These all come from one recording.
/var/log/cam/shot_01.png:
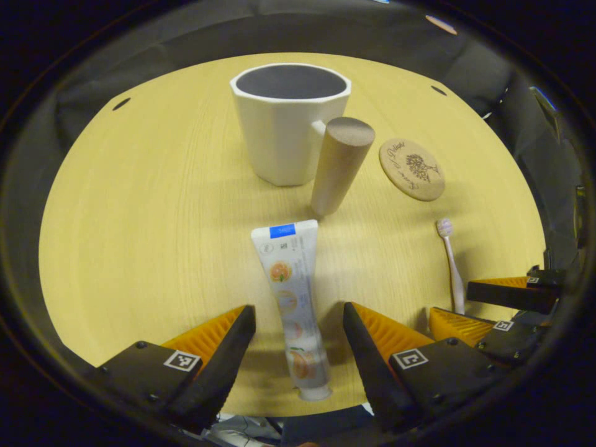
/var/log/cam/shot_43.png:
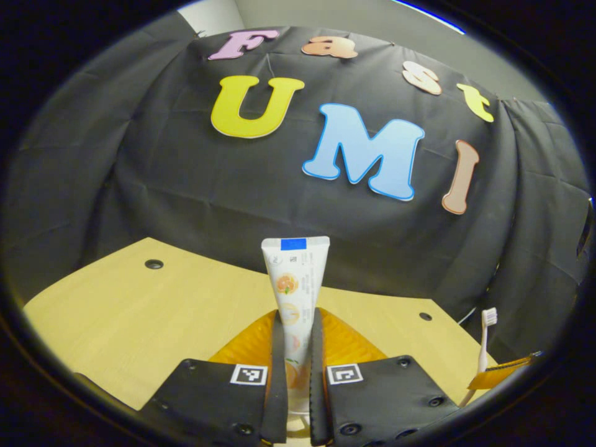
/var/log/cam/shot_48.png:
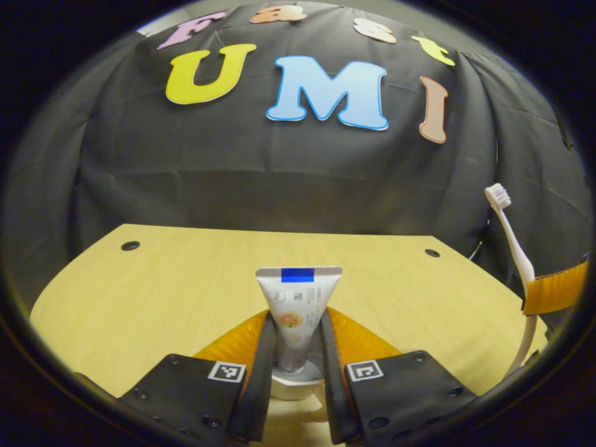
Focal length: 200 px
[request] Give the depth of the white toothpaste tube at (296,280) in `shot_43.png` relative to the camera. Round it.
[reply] about 4 in
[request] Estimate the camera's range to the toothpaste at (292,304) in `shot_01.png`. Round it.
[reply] about 6 in
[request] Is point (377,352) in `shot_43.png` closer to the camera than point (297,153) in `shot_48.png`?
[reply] yes
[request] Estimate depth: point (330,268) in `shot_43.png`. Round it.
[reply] about 27 in
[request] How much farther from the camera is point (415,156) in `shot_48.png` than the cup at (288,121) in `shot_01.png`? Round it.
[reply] 19 in
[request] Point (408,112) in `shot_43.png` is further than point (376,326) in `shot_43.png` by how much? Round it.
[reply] about 4 in
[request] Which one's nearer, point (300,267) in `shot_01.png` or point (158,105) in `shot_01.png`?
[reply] point (300,267) in `shot_01.png`
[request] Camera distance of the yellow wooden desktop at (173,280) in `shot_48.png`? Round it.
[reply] about 12 in
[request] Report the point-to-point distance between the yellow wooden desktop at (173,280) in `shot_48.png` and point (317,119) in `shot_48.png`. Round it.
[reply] about 24 in
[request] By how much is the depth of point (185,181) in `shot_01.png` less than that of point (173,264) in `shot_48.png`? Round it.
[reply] 7 in
